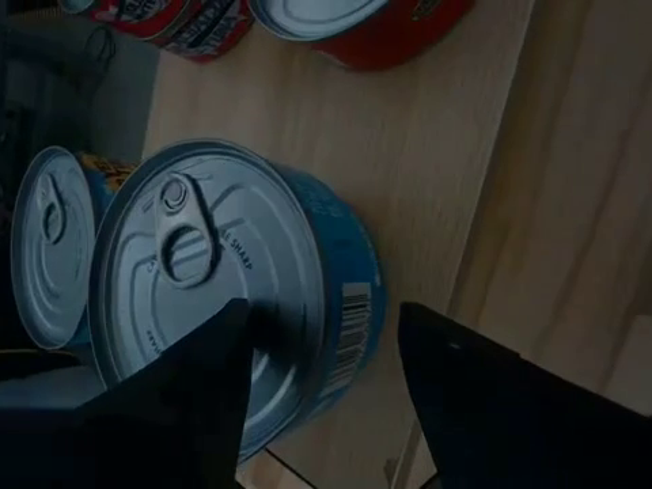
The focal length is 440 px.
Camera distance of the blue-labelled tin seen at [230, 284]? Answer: Approx. 0.117 m.
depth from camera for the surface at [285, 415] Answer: Approx. 0.111 m.
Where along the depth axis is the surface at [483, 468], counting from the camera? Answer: Approx. 0.072 m.
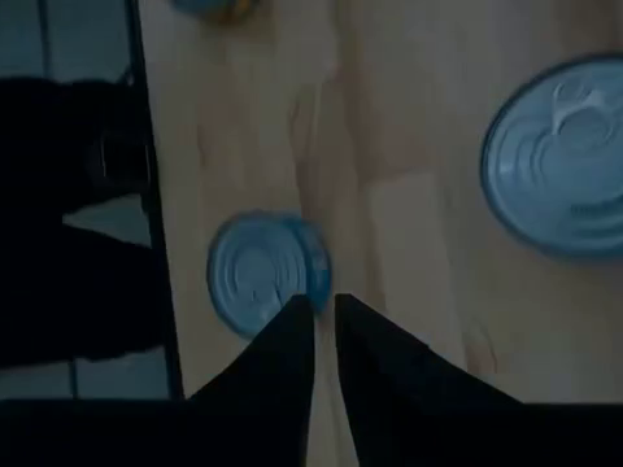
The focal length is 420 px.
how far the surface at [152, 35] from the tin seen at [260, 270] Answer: Approx. 0.261 m.
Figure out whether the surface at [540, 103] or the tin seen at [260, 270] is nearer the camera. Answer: The surface at [540, 103].
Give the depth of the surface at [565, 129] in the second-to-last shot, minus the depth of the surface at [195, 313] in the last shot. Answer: -0.101 m.
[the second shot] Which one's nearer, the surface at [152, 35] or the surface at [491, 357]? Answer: The surface at [491, 357].
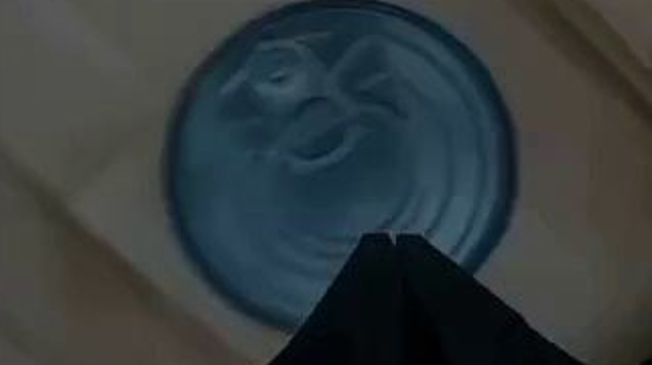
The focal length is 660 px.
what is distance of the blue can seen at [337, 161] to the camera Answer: Approx. 0.193 m.
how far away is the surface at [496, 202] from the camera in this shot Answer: Approx. 0.197 m.
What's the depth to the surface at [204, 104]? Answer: Approx. 0.190 m.
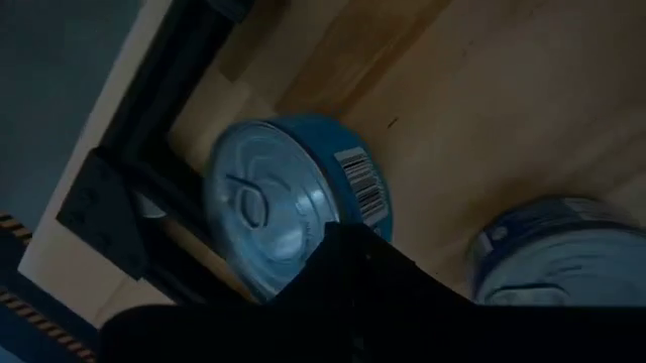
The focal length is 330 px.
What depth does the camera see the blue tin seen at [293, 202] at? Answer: Approx. 0.121 m.
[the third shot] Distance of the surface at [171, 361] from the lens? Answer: Approx. 0.210 m.
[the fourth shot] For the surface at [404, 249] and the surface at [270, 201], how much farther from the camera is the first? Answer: Approx. 0.055 m.
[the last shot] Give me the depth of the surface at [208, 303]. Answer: Approx. 0.208 m.
